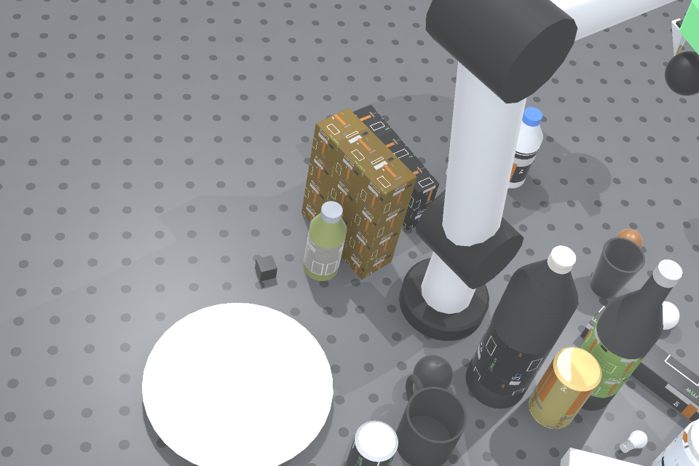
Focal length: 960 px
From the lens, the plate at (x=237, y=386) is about 1.31 metres away.
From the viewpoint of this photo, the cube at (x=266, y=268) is 1.41 metres away.
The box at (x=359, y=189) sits 1.33 metres from the camera.
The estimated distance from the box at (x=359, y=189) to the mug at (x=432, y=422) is 0.34 metres.
